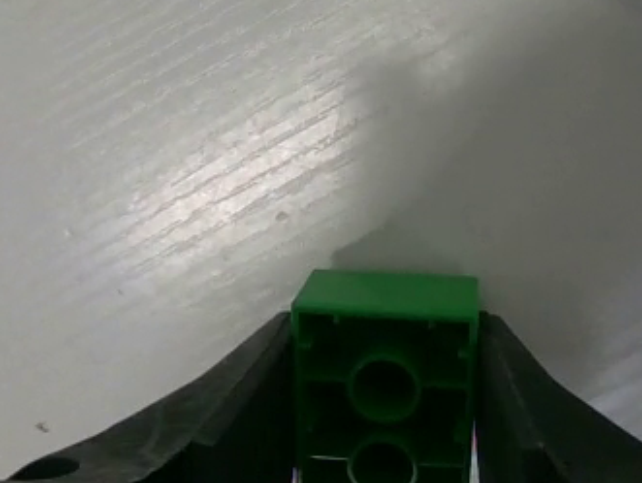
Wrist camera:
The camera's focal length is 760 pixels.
So how far is the dark green lego at (x=385, y=437) from point (x=158, y=156) in metres? Roughly is fine. -> 0.07
What's farther from the viewpoint: point (x=158, y=156) or point (x=371, y=328)? -> point (x=158, y=156)
How far do you reckon point (x=280, y=158) is from point (x=305, y=445) in metres? Roughly is fine. -> 0.05
What's the camera depth reading for the dark green lego at (x=385, y=437) in metres? Roughly is fine. -> 0.13
